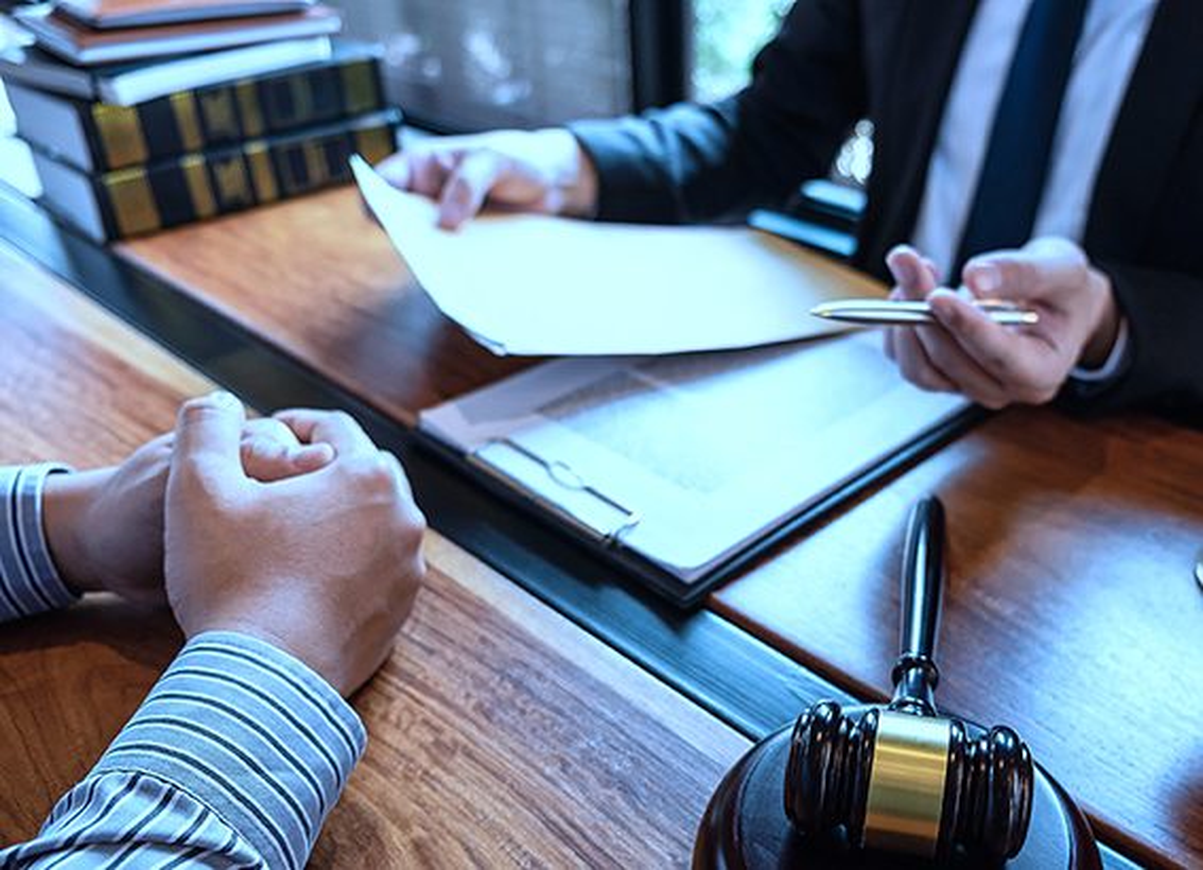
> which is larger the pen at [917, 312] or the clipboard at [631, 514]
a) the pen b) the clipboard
b
